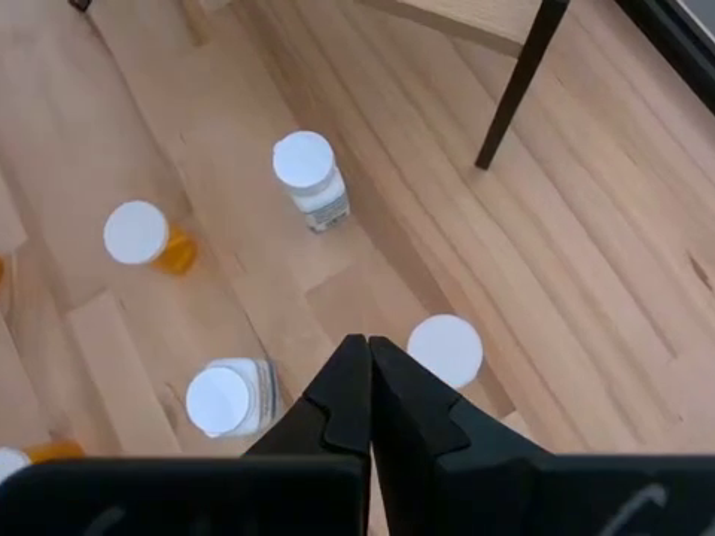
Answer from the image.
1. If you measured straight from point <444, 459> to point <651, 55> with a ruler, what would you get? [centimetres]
That's roughly 45.0 centimetres.
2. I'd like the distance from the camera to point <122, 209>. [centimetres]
It's 32.5 centimetres away.
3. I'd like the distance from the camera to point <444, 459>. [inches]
Roughly 2.3 inches from the viewpoint.
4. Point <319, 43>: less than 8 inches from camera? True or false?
False
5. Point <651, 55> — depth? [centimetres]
Point <651, 55> sits about 39.8 centimetres away.
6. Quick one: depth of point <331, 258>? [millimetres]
Point <331, 258> sits about 379 millimetres away.
